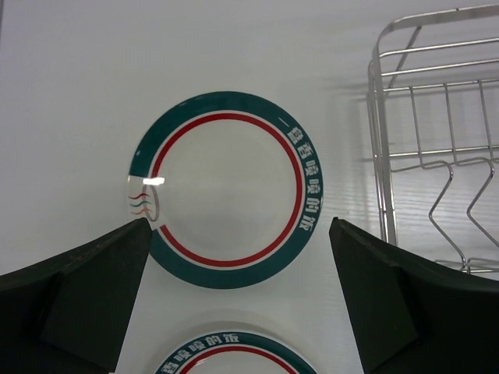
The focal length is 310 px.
Along the line the hand is pointing, how far ahead of the fingertips does the rack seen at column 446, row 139 lie?
A) 24.5 centimetres B) 14.4 centimetres
B
fingertips to the glossy round ringed plate seen at column 226, row 175 under 30 centimetres?
A) Yes B) No
A
The rack sits on which side of the fingers, left or right?
A) right B) left
A
